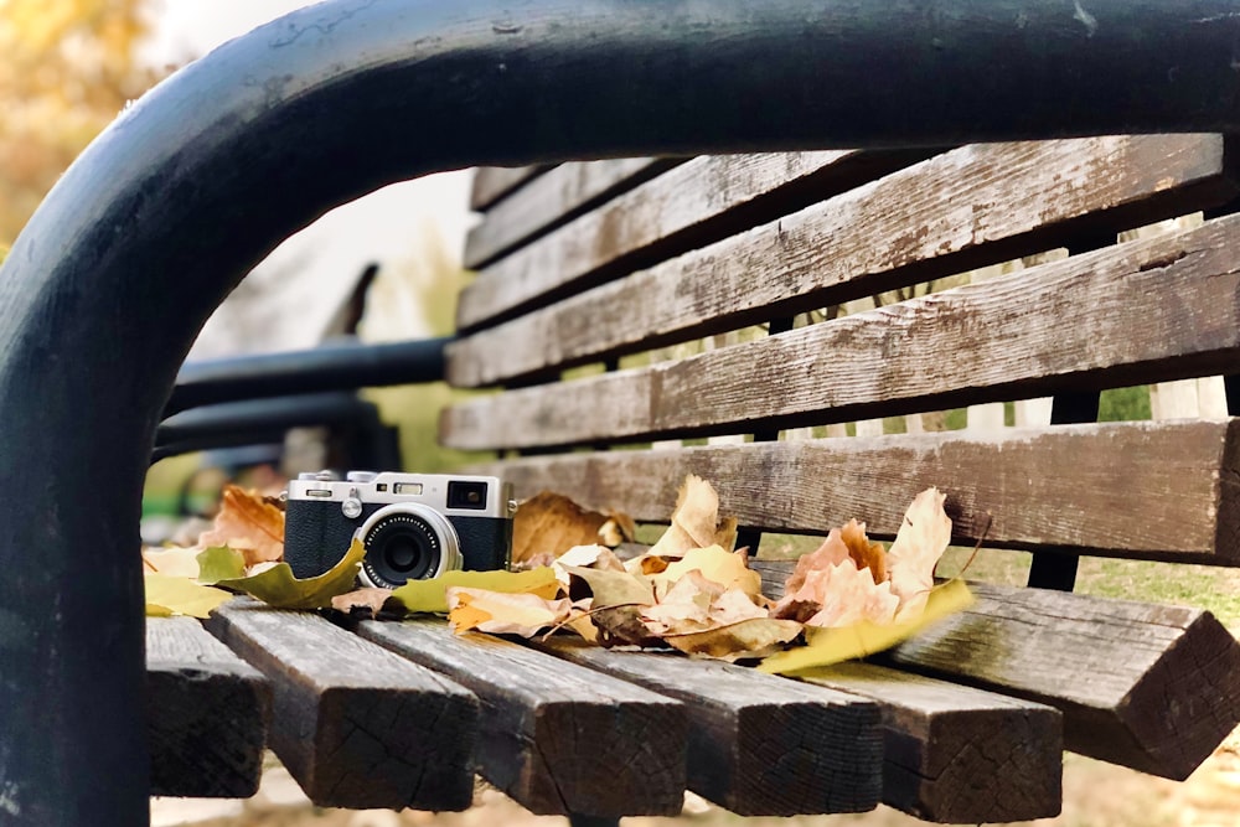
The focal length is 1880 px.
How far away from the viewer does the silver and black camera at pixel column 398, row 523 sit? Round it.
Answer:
104cm.
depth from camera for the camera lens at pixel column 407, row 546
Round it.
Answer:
105cm.
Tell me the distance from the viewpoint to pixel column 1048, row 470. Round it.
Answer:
88cm.
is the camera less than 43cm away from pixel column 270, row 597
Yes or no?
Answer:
No.
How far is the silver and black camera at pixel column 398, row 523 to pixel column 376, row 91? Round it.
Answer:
38cm.
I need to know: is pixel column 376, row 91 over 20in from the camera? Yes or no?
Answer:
Yes.
